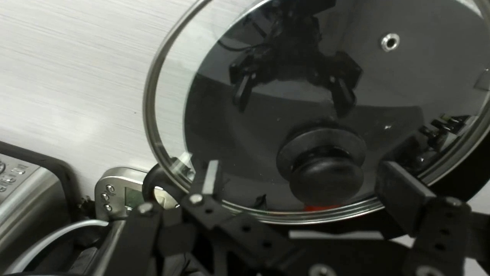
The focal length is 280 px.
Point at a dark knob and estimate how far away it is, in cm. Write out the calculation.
Pixel: (327, 178)
Endpoints: (289, 181), (363, 181)
Size in the image = 363 - 289 = 74 px
True size ≈ 4.5 cm
Depth = focal length · true size / size in the image = 280 · 4.5 / 74 = 17.0 cm
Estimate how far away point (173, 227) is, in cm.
10.9
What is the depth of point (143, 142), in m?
0.397
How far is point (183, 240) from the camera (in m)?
0.113
